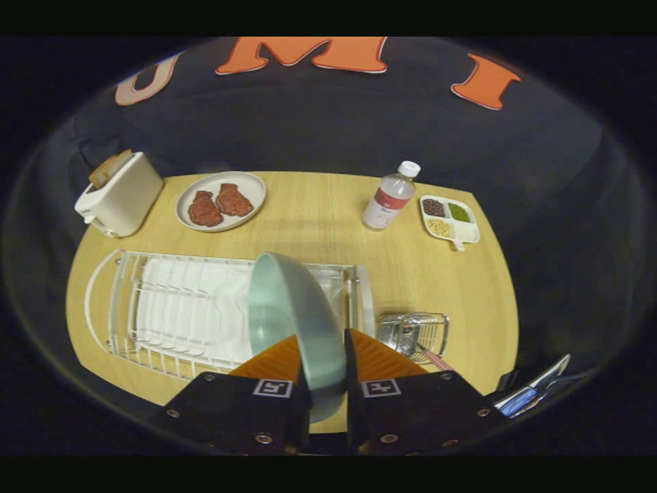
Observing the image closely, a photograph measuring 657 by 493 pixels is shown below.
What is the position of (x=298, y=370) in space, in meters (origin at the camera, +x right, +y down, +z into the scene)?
(-0.014, 0.059, 0.087)

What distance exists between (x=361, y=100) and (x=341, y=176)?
21.4cm

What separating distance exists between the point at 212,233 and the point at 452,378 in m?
0.457

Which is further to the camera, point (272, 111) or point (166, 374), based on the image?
point (272, 111)

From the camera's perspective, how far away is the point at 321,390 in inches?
3.38

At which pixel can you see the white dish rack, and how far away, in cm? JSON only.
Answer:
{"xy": [174, 309], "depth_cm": 30.5}

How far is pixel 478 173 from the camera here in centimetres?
56.1

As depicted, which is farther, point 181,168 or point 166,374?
point 181,168

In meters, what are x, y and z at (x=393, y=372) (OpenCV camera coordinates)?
(0.033, 0.060, 0.084)

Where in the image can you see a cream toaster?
(119,194)

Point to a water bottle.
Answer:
(390,198)

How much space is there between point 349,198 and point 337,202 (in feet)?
0.119

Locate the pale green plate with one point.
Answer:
(290, 309)

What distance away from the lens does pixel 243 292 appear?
0.348 m

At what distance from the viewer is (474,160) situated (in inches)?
20.39

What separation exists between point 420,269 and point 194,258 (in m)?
0.488

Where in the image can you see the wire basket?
(415, 333)

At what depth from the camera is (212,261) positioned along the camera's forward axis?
14.20 inches

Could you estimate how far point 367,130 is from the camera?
1.562 ft

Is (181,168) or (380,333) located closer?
(380,333)

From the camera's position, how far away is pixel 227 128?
43.9 centimetres

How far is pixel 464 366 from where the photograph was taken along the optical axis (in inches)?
13.28
